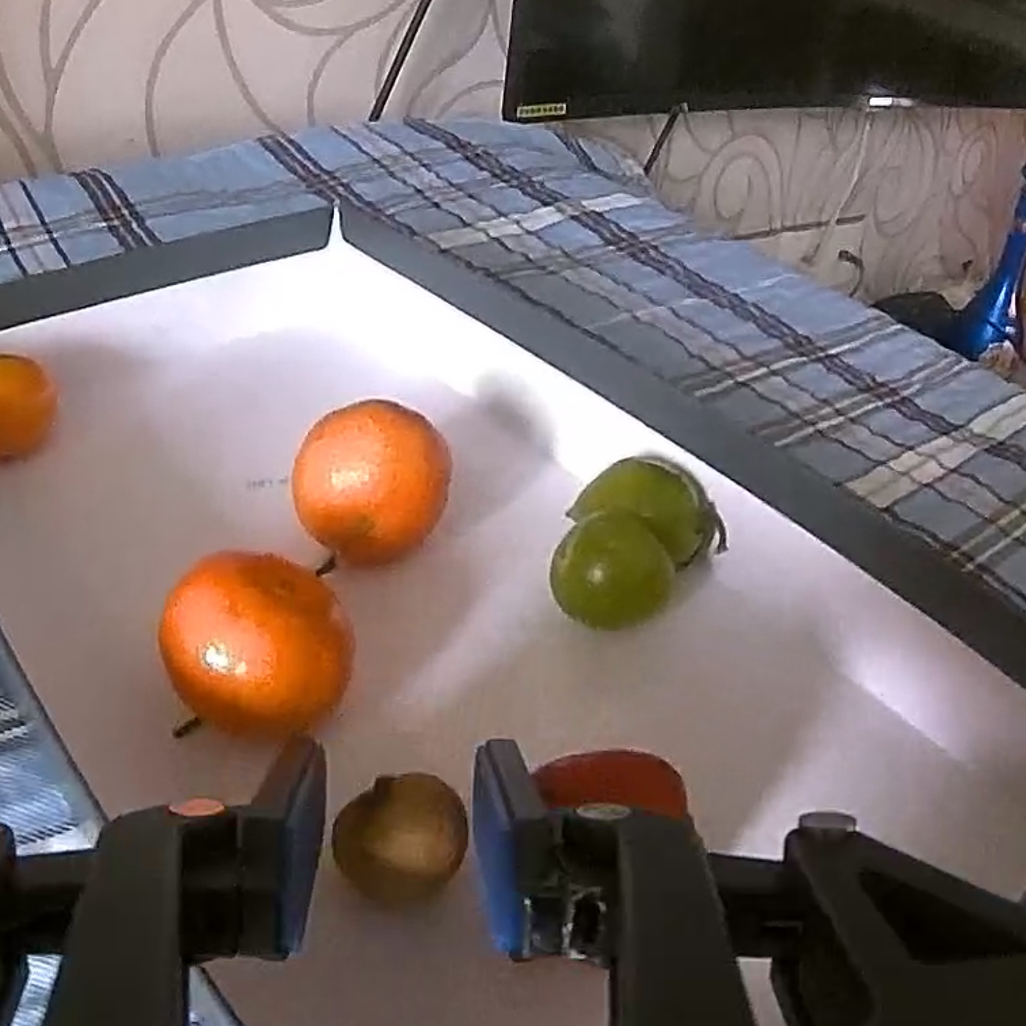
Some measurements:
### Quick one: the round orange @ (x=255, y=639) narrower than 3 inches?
Yes

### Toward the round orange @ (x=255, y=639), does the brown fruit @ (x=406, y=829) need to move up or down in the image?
Up

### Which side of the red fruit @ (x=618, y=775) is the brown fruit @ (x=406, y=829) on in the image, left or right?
Left

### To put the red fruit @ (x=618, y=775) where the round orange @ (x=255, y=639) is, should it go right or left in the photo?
Left

